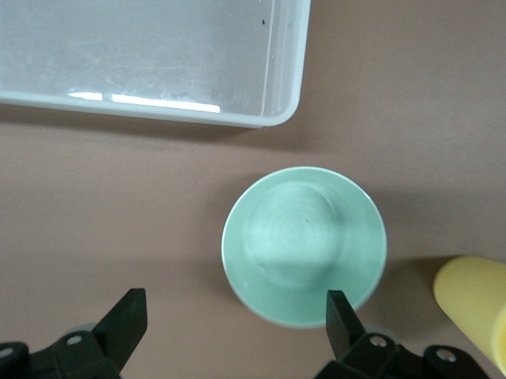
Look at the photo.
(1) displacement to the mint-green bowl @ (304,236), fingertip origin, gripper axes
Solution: 53 millimetres to the right, then 15 millimetres up, then 107 millimetres forward
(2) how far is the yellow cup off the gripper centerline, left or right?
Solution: 175 millimetres to the right
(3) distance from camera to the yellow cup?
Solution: 233 millimetres
